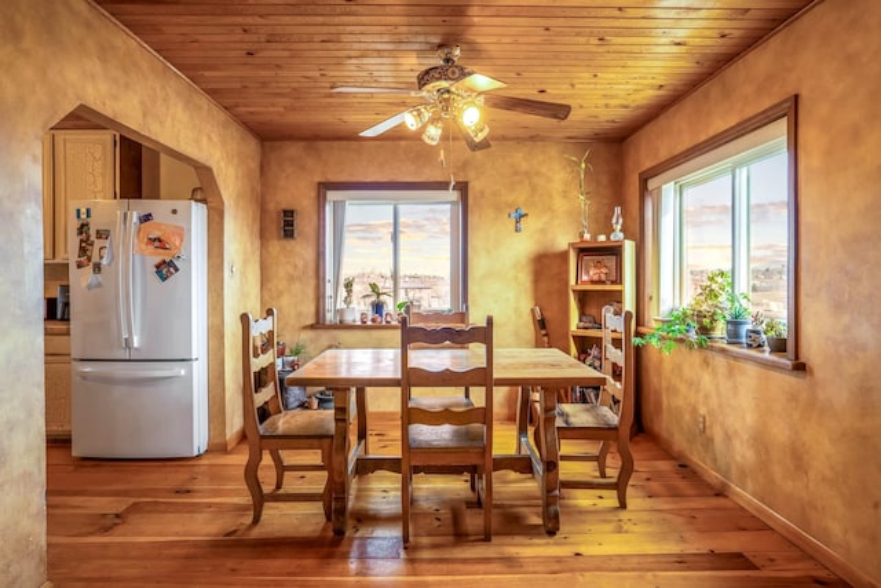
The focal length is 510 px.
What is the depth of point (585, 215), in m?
4.355
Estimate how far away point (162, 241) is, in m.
3.316
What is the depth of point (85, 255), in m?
3.297
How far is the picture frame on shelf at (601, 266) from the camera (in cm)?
412.5
